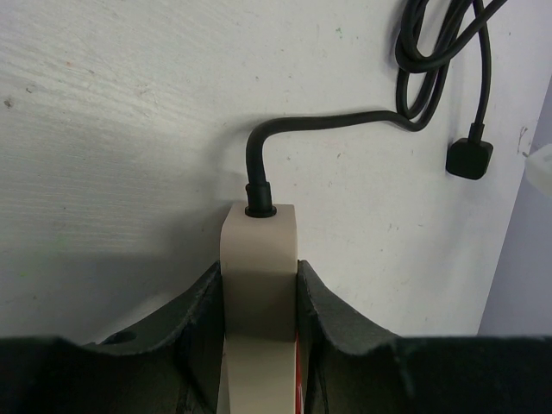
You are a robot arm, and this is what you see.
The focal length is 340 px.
| the spot at pixel <156, 256> camera distance | 0.138 m |
| distance camera to the spot at pixel <402, 104> | 0.241 m |
| the spot at pixel <97, 178> range from camera | 0.116 m |
| the spot at pixel <462, 153> → the spot at pixel <402, 104> length | 0.120 m |
| measured depth of the spot at pixel <238, 287> | 0.123 m |
